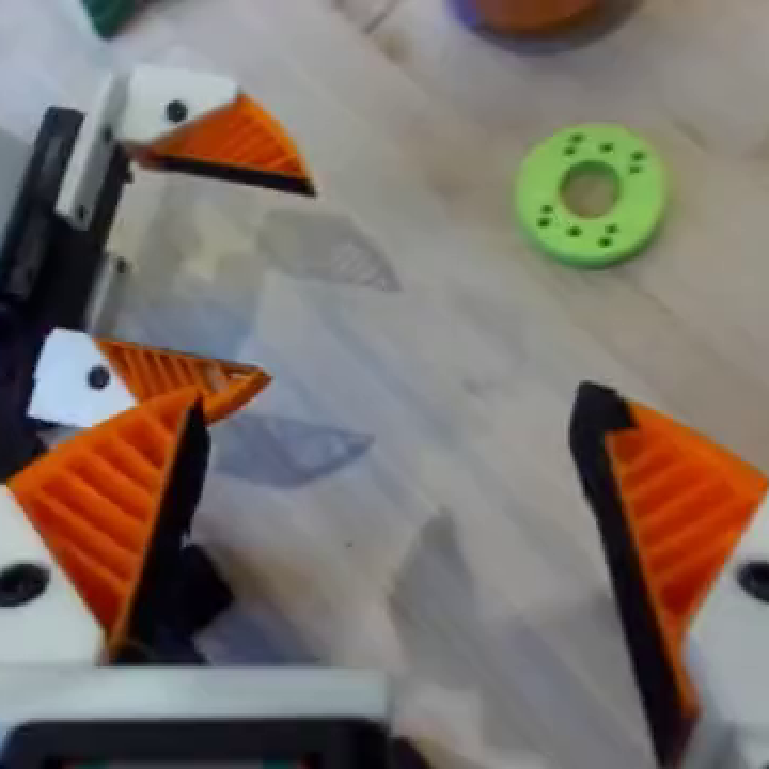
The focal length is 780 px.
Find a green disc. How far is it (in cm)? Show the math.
Location: (586, 242)
Endpoints: (515, 195), (667, 195)
Apparent size = 667 - 515 = 152 px
Actual size ≈ 8.8 cm
Depth = focal length * actual size / apparent size = 780 * 8.8 / 152 = 45.2 cm
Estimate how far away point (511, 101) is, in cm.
51.4
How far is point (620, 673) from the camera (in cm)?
43.4
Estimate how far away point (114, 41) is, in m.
0.588
